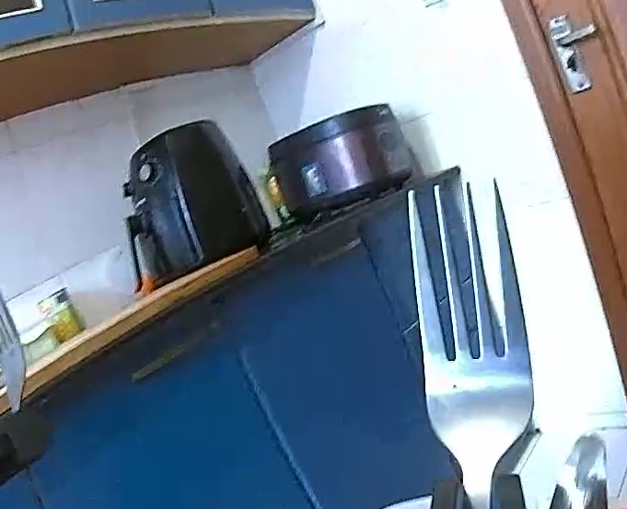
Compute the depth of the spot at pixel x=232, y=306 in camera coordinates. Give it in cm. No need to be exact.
86 cm
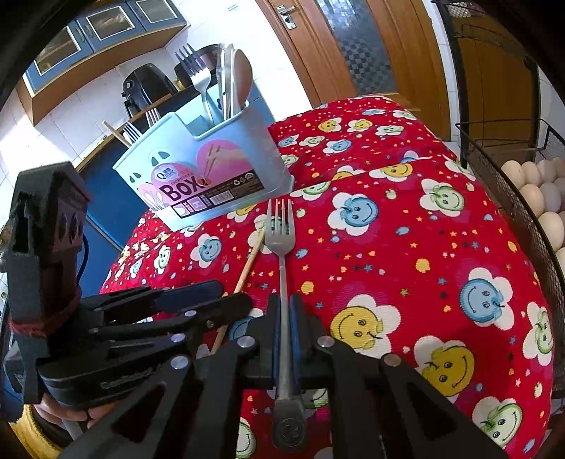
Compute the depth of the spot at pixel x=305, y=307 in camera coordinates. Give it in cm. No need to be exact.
13 cm
